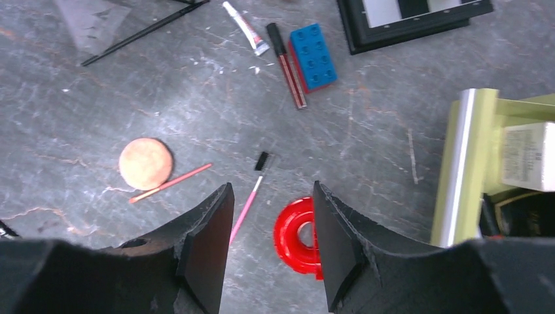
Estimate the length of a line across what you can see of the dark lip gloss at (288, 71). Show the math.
Physical span ≈ 10.4 cm
Edge pixels: (270, 23), (302, 108)
Span in pixels = √((302 - 270)² + (108 - 23)²) = 91 px
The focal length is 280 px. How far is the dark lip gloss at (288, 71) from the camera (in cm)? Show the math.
Distance from the camera = focal length · physical span / span in pixels = 280 · 10.4 / 91 = 32.0 cm
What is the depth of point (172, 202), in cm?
33.6
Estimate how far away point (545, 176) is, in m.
0.232
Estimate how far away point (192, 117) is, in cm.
33.4
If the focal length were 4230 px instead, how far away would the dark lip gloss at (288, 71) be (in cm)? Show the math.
Distance from the camera = focal length · physical span / span in pixels = 4230 · 10.4 / 91 = 483.4 cm
